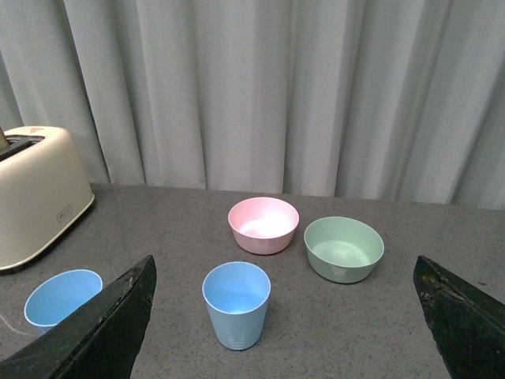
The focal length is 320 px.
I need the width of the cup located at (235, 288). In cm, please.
about 7.3 cm

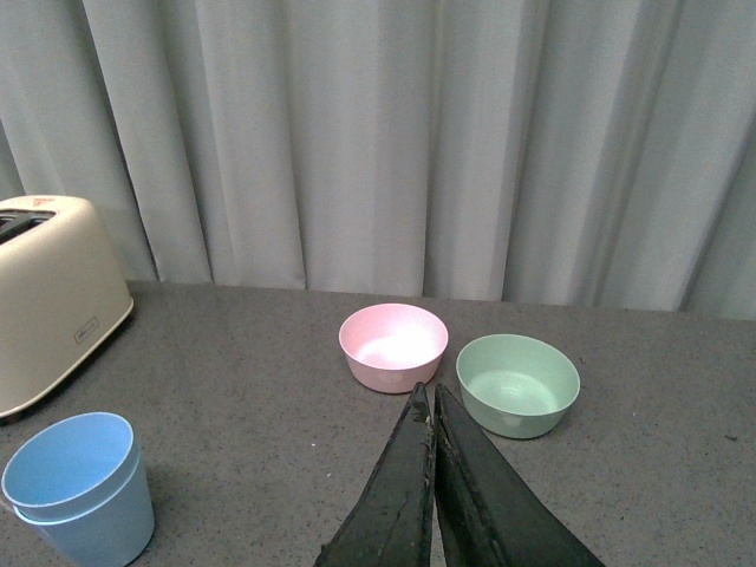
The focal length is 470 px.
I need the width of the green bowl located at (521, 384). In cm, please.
about 11.6 cm

